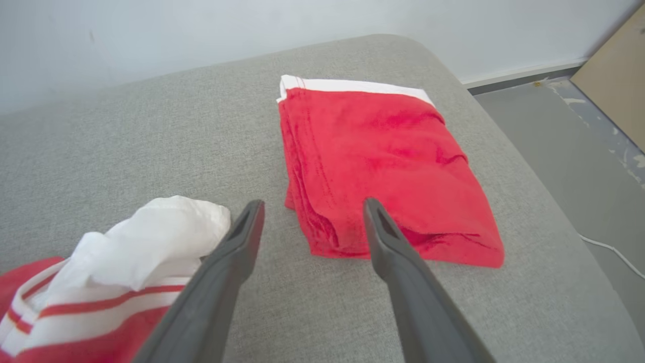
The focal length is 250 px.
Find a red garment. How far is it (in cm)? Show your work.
Location: (373, 147)
Endpoints: (286, 165), (474, 176)
Size in pixels = sqrt((474 - 286)^2 + (176 - 165)^2) = 188 px
Physical size: about 16.0 cm
Depth = focal length * physical size / size in pixels = 250 * 16.0 / 188 = 21.3 cm
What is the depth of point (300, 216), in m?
0.18
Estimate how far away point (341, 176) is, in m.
0.18
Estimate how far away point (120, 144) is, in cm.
23.7
